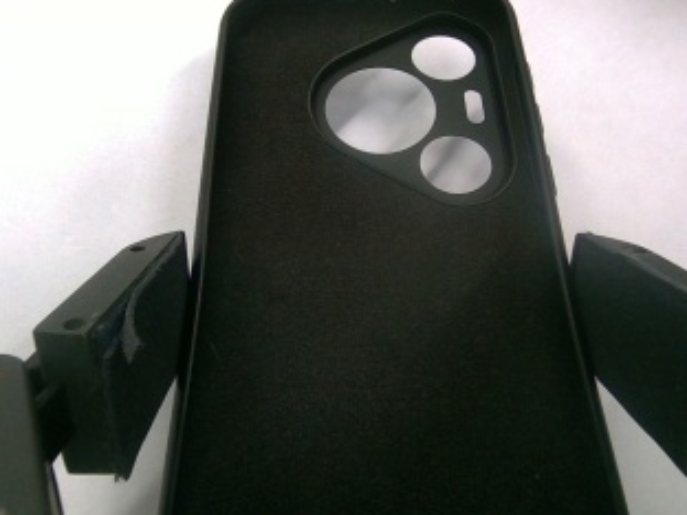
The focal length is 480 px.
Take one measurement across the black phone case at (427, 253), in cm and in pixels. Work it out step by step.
Actual span ≈ 7.0 cm
Edge pixels: (197, 253), (564, 253)
Span in the image = 564 - 197 = 367 px
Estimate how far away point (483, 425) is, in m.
0.078
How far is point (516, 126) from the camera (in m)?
0.104
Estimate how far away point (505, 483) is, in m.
0.075
